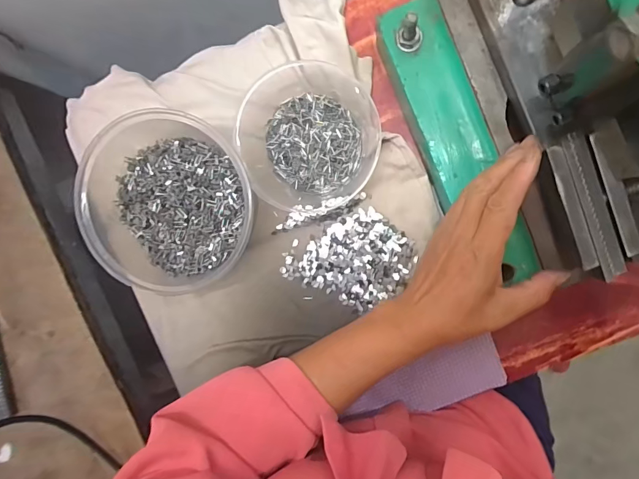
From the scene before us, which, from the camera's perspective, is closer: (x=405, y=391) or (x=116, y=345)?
(x=405, y=391)

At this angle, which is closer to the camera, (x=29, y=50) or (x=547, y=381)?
(x=29, y=50)

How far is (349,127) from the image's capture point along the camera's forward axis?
355mm

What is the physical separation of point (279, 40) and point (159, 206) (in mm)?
189

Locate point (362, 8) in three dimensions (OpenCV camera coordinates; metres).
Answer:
(0.041, -0.217, 0.365)

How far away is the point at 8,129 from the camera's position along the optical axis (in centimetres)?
39.7

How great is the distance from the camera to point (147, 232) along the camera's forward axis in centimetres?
35.1

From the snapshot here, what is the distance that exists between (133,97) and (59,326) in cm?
22.5

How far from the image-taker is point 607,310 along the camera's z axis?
0.35m

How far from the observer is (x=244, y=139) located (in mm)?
374

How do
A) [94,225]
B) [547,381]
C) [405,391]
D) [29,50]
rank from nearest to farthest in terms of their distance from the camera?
[94,225], [405,391], [29,50], [547,381]

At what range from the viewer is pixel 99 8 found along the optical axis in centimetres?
49.4

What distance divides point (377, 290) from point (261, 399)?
14.1 cm

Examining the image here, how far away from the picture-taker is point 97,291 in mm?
423

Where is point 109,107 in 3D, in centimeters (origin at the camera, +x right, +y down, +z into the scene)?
(-20.1, -12.9, 40.5)

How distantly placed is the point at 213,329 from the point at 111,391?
10.0 cm

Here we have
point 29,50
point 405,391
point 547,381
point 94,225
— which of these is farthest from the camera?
point 547,381

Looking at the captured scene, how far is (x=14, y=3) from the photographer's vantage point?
423mm

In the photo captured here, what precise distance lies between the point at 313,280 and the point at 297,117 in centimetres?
15.2

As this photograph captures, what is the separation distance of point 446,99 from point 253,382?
0.27 metres

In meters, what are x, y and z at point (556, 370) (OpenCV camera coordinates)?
(0.637, 0.353, 0.987)

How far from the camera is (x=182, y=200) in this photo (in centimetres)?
34.0
